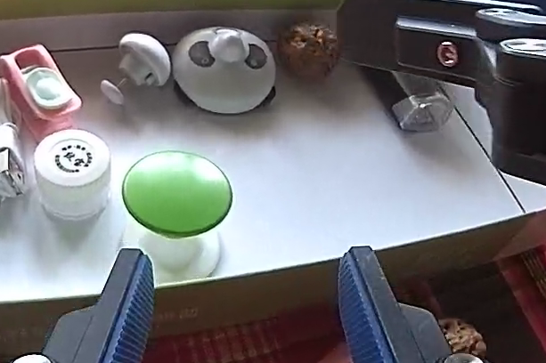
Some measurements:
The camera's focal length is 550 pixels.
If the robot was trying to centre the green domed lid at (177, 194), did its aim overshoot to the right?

Yes

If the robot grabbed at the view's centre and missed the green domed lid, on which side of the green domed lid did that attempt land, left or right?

Right

